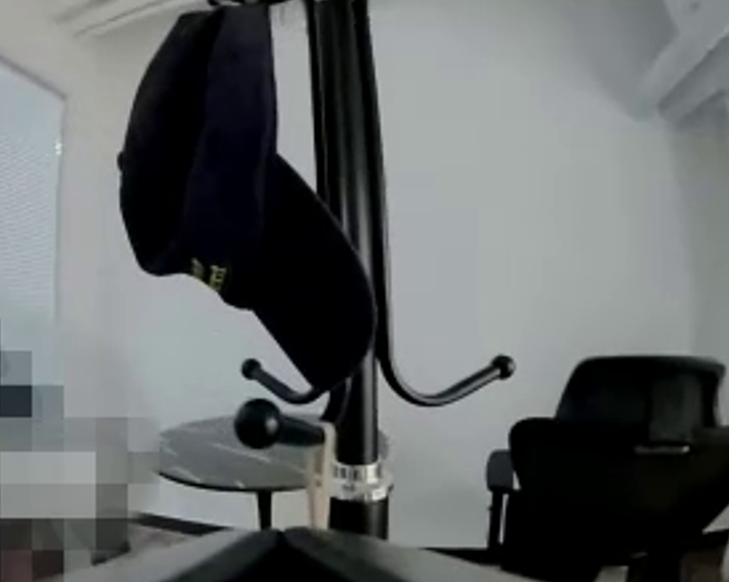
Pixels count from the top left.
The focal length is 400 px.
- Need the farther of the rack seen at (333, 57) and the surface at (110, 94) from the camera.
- the surface at (110, 94)
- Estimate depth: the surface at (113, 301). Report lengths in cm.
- 184 centimetres
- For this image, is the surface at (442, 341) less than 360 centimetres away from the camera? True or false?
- true
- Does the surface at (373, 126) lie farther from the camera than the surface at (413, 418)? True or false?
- false
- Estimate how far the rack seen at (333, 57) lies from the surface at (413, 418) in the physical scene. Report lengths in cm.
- 152 centimetres
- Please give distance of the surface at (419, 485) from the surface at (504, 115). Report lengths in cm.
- 162 centimetres
